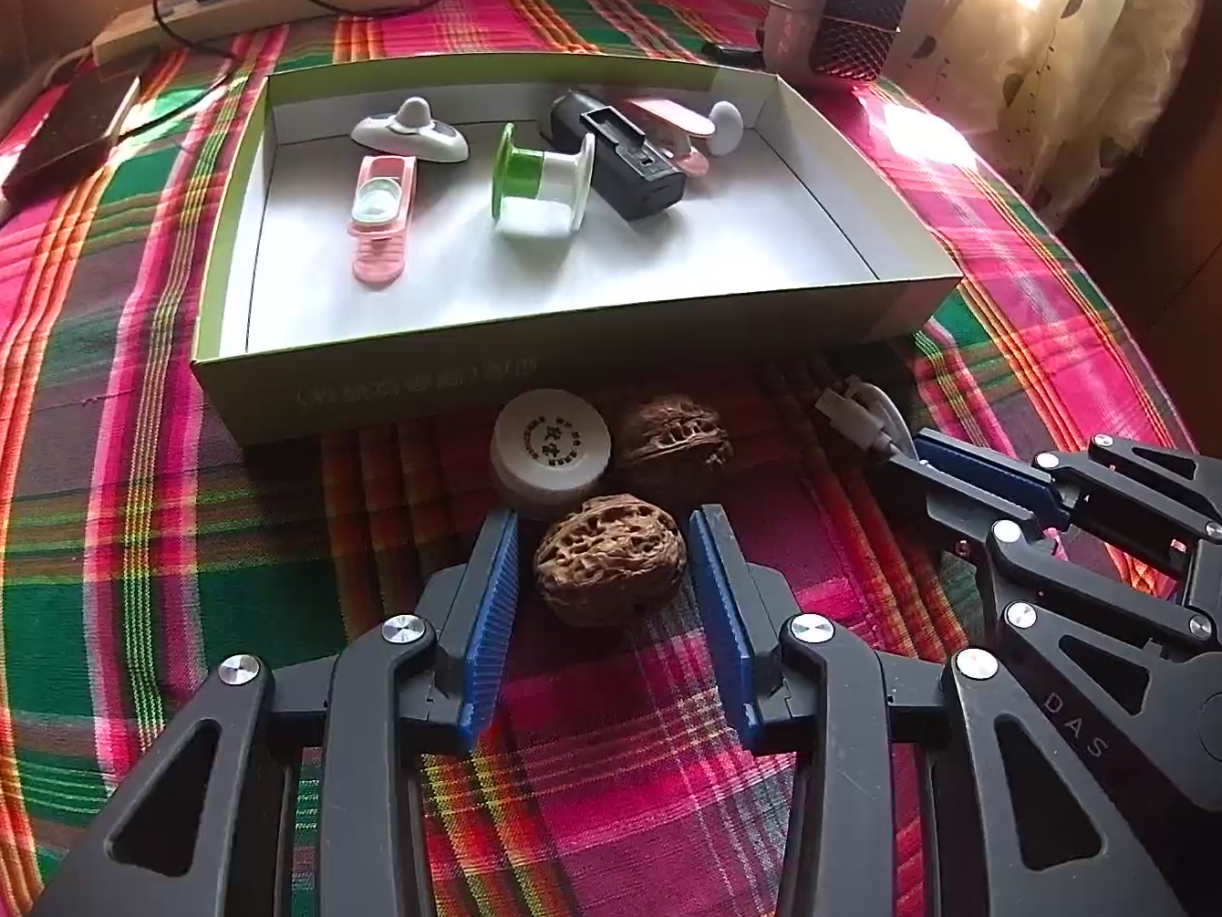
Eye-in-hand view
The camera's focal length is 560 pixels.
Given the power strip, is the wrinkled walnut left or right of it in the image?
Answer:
right
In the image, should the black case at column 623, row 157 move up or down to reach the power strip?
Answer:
up
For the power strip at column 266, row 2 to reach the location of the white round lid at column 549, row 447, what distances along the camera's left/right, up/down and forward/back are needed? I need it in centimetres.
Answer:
21.6 centimeters to the right, 26.9 centimeters down, 14.3 centimeters back
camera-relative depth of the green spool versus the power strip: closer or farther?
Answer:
closer
